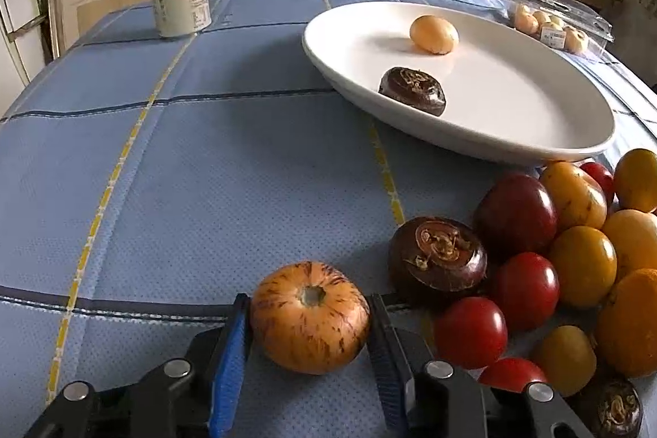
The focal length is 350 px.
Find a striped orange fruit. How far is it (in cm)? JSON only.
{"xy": [310, 316], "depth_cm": 10.2}
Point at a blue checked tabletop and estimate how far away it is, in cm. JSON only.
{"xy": [223, 181], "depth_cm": 18.0}
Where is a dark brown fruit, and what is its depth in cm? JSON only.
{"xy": [412, 90], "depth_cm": 18.5}
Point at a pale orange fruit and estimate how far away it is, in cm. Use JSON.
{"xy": [433, 34], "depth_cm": 26.2}
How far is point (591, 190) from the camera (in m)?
0.13
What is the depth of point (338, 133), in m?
0.21
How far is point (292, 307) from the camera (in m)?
0.10
